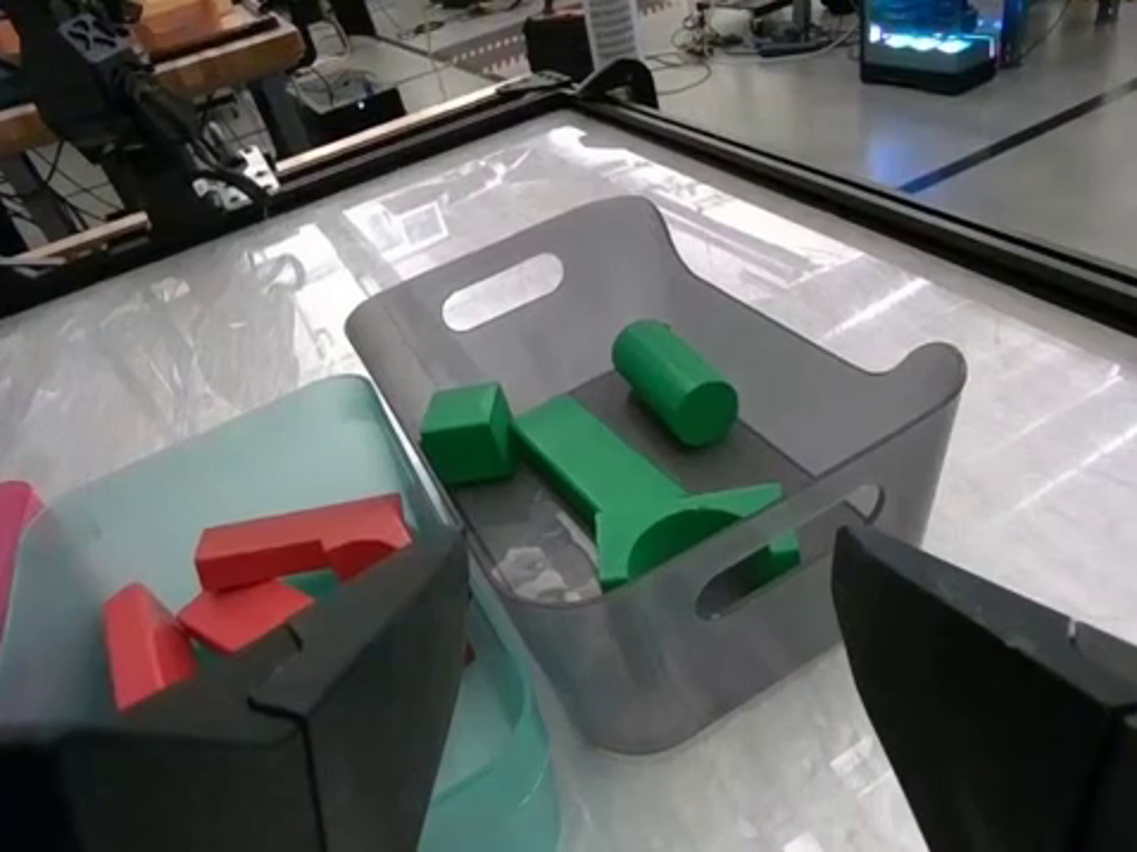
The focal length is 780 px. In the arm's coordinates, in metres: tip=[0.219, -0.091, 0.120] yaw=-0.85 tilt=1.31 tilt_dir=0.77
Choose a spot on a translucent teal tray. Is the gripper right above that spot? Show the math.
Translucent teal tray: pixel (300, 455)
Where the gripper would land: below the picture
Gap right in the picture ≈ -0.139 m
Gap up in the picture ≈ 0.154 m
Picture right, in the arm's axes = (cos(yaw), sin(yaw)) = (cos(-0.85), sin(-0.85)) = (0.660, -0.751)
Picture up, in the arm's axes = (-sin(yaw), cos(yaw)) = (0.751, 0.660)
Move = gap right × picture right + gap up × picture up = -0.139 × (0.660, -0.751) + 0.154 × (0.751, 0.660) = (0.024, 0.206) m
New position = tip + move = (0.219, -0.091) + (0.024, 0.206) = (0.243, 0.115) m
Length of the move = √(0.024² + 0.206²) = 0.207 m
Lined up (within 0.02 m)? 0.207 ≥ 0.02, so no
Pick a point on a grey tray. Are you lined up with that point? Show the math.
Grey tray: pixel (662, 650)
Where the gripper would land: below the picture
Gap right in the picture ≈ -0.008 m
Gap up in the picture ≈ 0.043 m
Picture right, in the arm's axes = (cos(yaw), sin(yaw)) = (cos(-0.85), sin(-0.85)) = (0.660, -0.751)
Picture up, in the arm's axes = (-sin(yaw), cos(yaw)) = (0.751, 0.660)
Move = gap right × picture right + gap up × picture up = -0.008 × (0.660, -0.751) + 0.043 × (0.751, 0.660) = (0.027, 0.034) m
New position = tip + move = (0.219, -0.091) + (0.027, 0.034) = (0.246, -0.057) m
Length of the move = √(0.027² + 0.034²) = 0.043 m
Lined up (within 0.02 m)? 0.043 ≥ 0.02, so no
